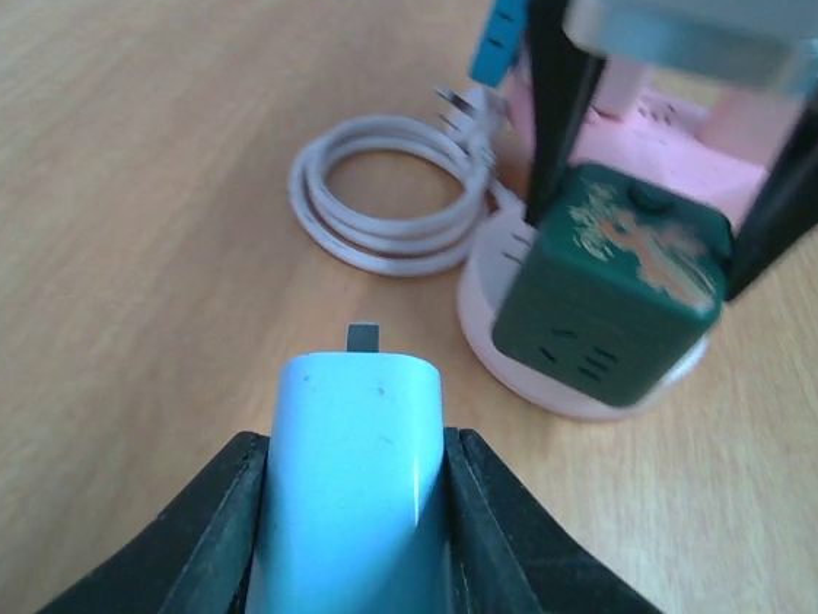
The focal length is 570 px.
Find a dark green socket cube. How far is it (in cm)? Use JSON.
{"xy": [620, 285], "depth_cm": 16.4}
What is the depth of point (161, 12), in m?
0.40
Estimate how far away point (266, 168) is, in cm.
30.8
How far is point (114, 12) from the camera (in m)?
0.40
